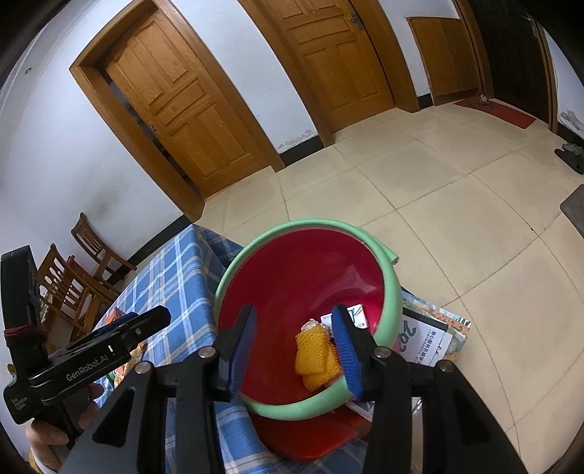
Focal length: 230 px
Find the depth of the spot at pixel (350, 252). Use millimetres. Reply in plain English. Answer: The distance from the camera to the spot at pixel (350, 252) is 293 mm.
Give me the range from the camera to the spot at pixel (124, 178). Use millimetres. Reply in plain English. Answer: Relative to the camera, the spot at pixel (124, 178) sits at a depth of 1451 mm.
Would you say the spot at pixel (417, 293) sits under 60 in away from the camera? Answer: Yes.
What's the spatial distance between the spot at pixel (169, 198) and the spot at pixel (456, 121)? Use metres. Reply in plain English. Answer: Taking depth into account, the spot at pixel (169, 198) and the spot at pixel (456, 121) are 2.42 m apart.
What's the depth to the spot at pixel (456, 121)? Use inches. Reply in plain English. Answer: The camera is separated from the spot at pixel (456, 121) by 44 in.
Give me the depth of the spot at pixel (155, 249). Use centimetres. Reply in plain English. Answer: The spot at pixel (155, 249) has a depth from the camera of 202 cm.
